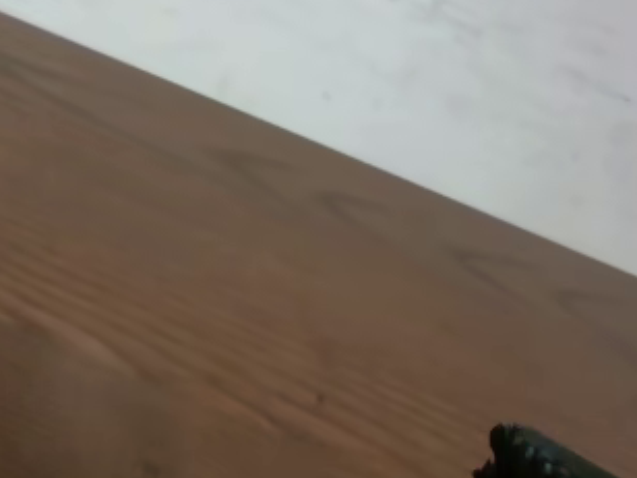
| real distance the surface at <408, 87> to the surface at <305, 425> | 0.35 metres |
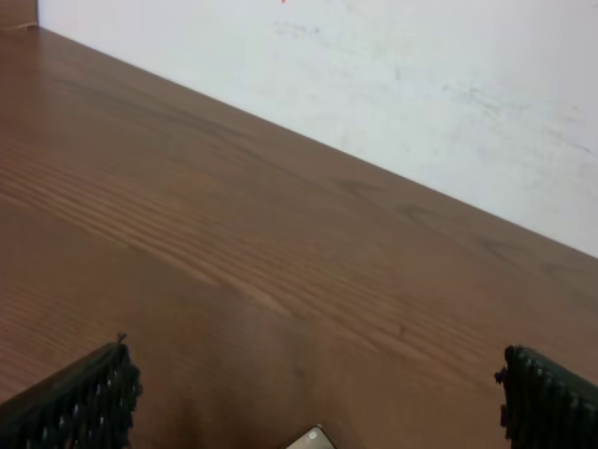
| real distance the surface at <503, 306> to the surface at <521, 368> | 0.37 metres |
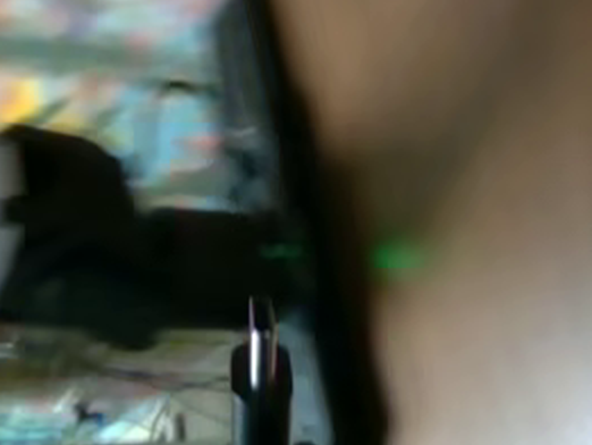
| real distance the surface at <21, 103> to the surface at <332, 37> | 0.85 metres |
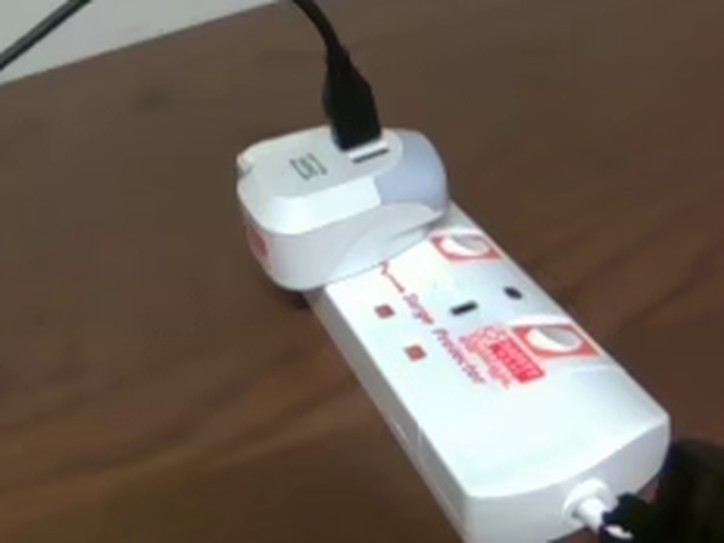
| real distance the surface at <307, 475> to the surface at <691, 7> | 0.35 metres |
